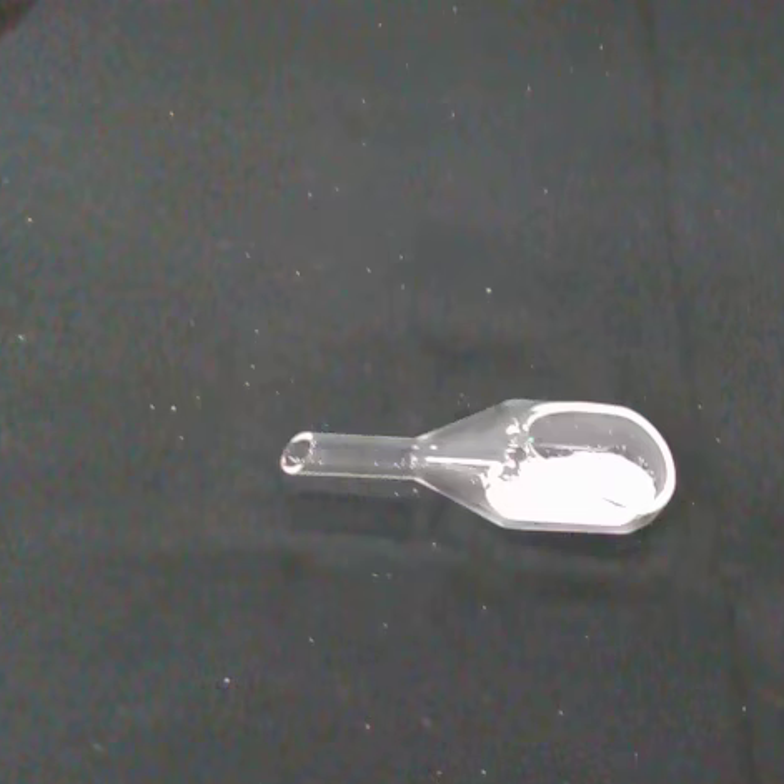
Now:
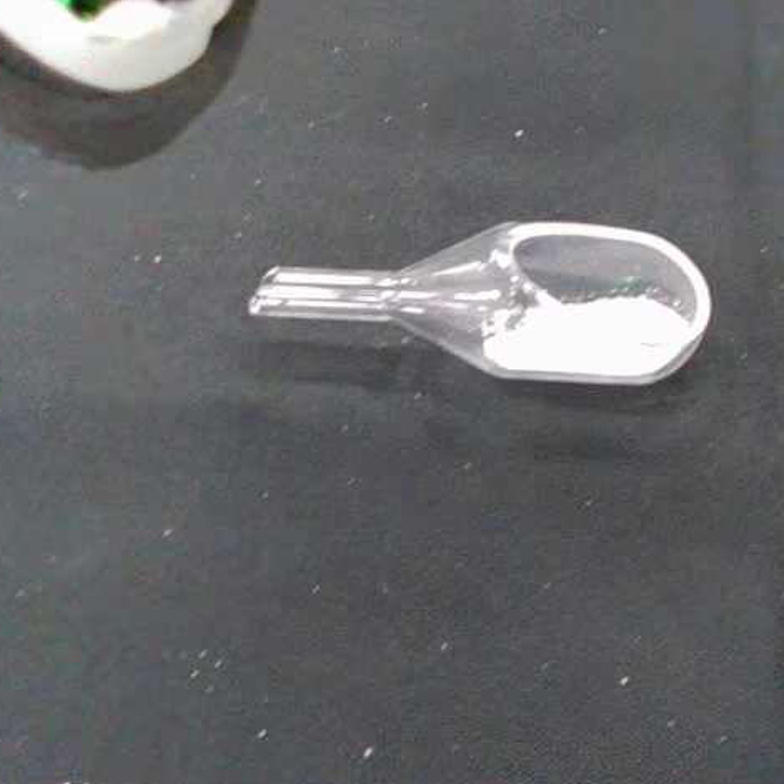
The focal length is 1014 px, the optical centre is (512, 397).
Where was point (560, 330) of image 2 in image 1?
[557, 489]
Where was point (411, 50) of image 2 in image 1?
[380, 200]
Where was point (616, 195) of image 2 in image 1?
[576, 352]
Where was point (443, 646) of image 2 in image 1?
[482, 772]
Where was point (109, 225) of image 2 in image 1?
[118, 372]
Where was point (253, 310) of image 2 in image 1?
[289, 469]
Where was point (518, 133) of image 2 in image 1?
[488, 290]
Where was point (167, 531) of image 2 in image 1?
[227, 679]
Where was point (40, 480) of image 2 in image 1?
[98, 633]
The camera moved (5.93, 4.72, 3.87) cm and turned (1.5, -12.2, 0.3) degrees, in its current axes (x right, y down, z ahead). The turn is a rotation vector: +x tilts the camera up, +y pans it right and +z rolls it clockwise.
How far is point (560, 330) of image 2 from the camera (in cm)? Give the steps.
In image 1: (557, 489)
Lens distortion: small
With the camera's turn undone = (557, 489) rotated by (-1.5, 12.2, -0.3) degrees = (780, 519)
Disparity in x = 780 − 560 = 220 px
Pixels from centre = 780 − 512 = 268 px
Depth = (focal length × move right − pixels from centre × move ahead) ÷ disparity = (1014 × 5.93 − 268 × 3.87) ÷ 220 = (6013.02 − 1037.16) ÷ 220 = 4975.86 ÷ 220 = 22.6 cm
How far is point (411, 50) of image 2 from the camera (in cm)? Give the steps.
In image 1: (380, 200)
Lens distortion: small
With the camera's turn undone = (380, 200) rotated by (-1.5, 12.2, -0.3) degrees = (596, 229)
Disparity in x = 596 − 411 = 185 px
Pixels from centre = 596 − 512 = 84 px
Depth = (focal length × move right − pixels from centre × move ahead) ÷ disparity = (1014 × 5.93 − 84 × 3.87) ÷ 185 = (6013.02 − 325.08) ÷ 185 = 5687.94 ÷ 185 = 30.7 cm
